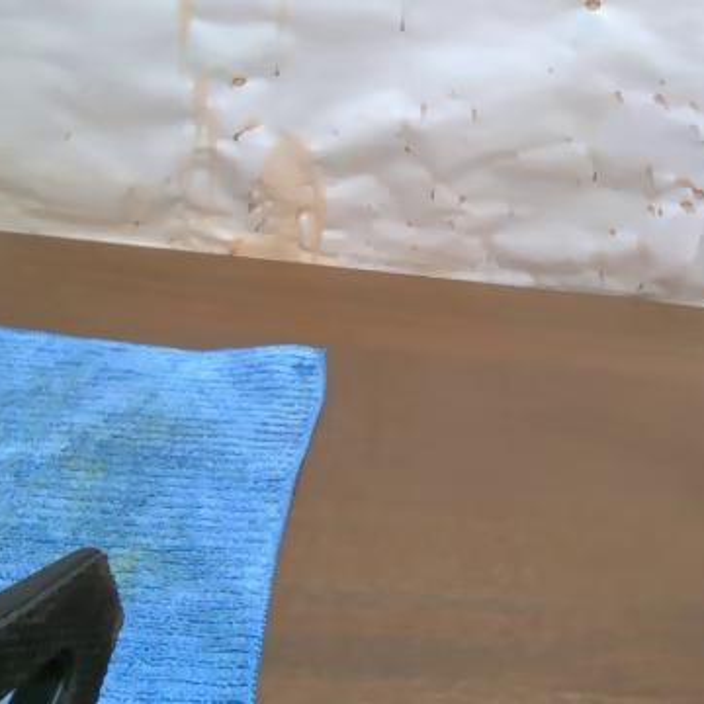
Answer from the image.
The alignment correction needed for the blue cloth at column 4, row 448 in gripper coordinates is 0.23 m to the left and 0.13 m down.
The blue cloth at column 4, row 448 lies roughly 0.33 m from the fingertips.
